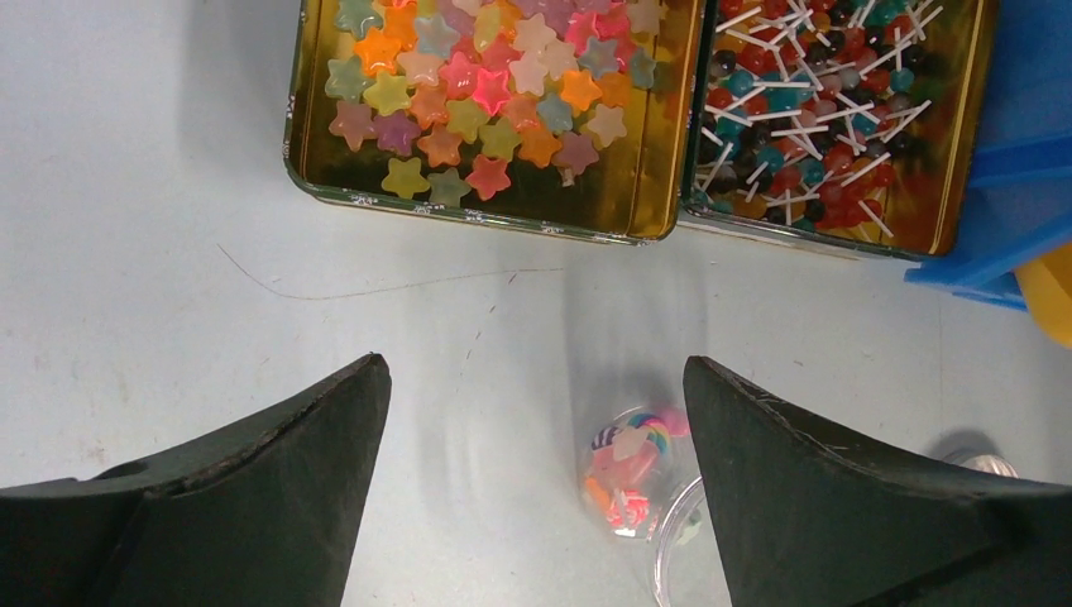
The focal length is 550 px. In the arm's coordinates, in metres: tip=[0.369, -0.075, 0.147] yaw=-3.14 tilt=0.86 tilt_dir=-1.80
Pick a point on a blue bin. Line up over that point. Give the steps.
Blue bin: pixel (1018, 199)
Where the gripper would land: (464, 325)
Error right in the image ≈ 0.275 m
Error up in the image ≈ 0.066 m
Image right, in the arm's axes = (cos(yaw), sin(yaw)) = (cos(-3.14), sin(-3.14)) = (-1.000, -0.002)
Image up, in the arm's axes = (-sin(yaw), cos(yaw)) = (0.002, -1.000)
Move = error right × image right + error up × image up = 0.275 × (-1.000, -0.002) + 0.066 × (0.002, -1.000) = (-0.275, -0.067) m
Target = tip + move = (0.369, -0.075) + (-0.275, -0.067) = (0.094, -0.142) m
Length of the move = √((-0.275)² + (-0.067)²) = 0.283 m
Lined up before moving (within 0.02 m)? 0.283 ≥ 0.02, so no
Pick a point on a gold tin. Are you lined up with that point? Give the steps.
Gold tin: pixel (620, 205)
Where the gripper would land: (464, 325)
Error right in the image ≈ 0.083 m
Error up in the image ≈ 0.064 m
Image right, in the arm's axes = (cos(yaw), sin(yaw)) = (cos(-3.14), sin(-3.14)) = (-1.000, -0.002)
Image up, in the arm's axes = (-sin(yaw), cos(yaw)) = (0.002, -1.000)
Move = error right × image right + error up × image up = 0.083 × (-1.000, -0.002) + 0.064 × (0.002, -1.000) = (-0.083, -0.064) m
Target = tip + move = (0.369, -0.075) + (-0.083, -0.064) = (0.286, -0.139) m
Length of the move = √((-0.083)² + (-0.064)²) = 0.105 m
Lined up (within 0.02 m)? 0.105 ≥ 0.02, so no
